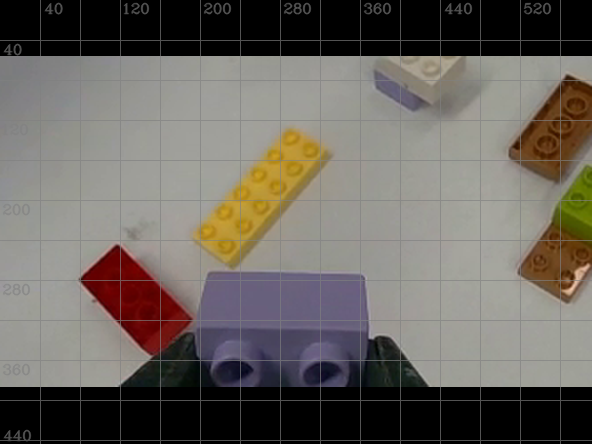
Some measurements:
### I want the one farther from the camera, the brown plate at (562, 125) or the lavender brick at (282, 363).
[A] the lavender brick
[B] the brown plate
[B] the brown plate

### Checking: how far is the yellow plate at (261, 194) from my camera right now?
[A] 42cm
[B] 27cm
[A] 42cm

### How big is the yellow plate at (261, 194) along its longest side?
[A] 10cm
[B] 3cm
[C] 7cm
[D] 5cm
[A] 10cm

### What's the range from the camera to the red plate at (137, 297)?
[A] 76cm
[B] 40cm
[B] 40cm

